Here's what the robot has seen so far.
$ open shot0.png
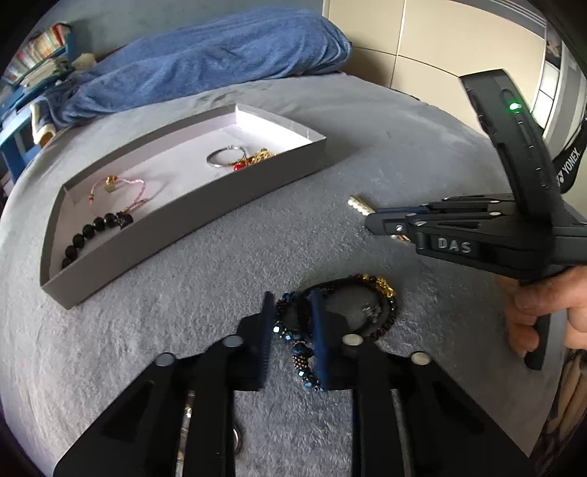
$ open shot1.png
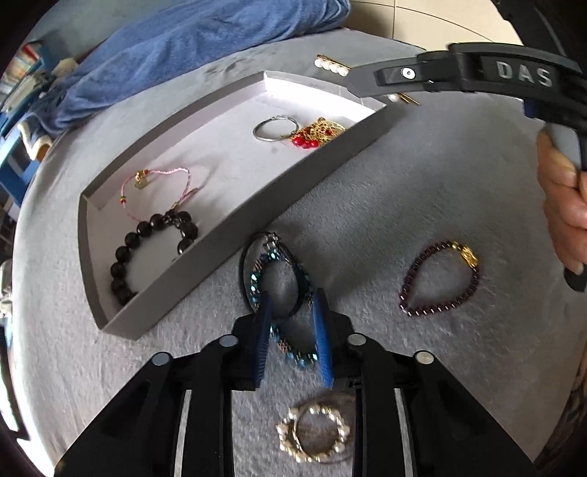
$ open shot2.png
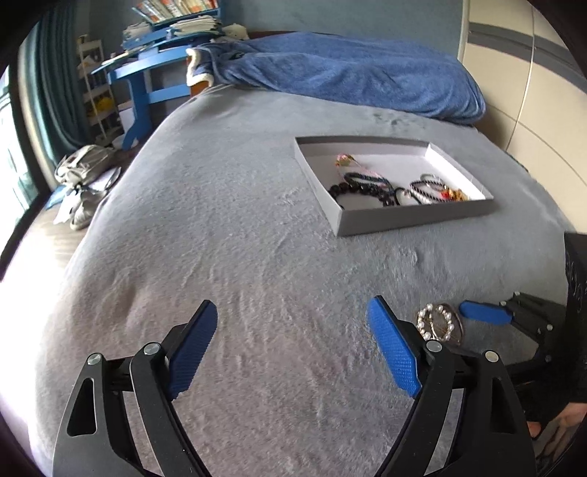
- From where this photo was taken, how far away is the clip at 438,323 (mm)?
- 162 millimeters
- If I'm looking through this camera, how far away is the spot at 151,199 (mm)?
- 251 millimeters
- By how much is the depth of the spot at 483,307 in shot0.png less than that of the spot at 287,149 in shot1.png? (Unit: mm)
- 70 millimeters
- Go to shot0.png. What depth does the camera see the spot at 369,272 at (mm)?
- 152 millimeters
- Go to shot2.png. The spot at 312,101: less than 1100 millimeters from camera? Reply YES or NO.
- YES
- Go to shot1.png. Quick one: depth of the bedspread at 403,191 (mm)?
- 166 millimeters
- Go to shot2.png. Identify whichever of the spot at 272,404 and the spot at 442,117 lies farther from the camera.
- the spot at 442,117
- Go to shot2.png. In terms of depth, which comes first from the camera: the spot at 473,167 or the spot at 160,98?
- the spot at 473,167
